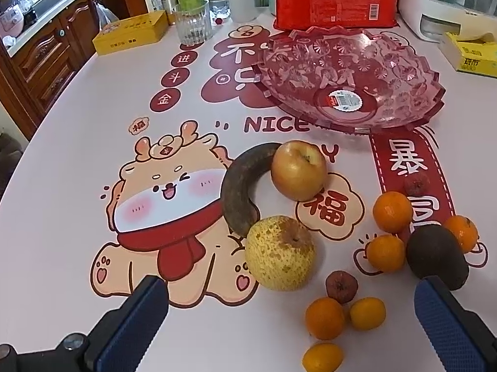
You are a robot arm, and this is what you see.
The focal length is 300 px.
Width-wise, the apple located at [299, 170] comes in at 6.1 centimeters.
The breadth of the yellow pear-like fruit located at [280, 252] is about 6.4 centimeters.
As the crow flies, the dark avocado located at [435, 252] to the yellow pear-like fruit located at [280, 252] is 14.7 centimeters.
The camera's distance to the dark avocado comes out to 25.9 centimeters.
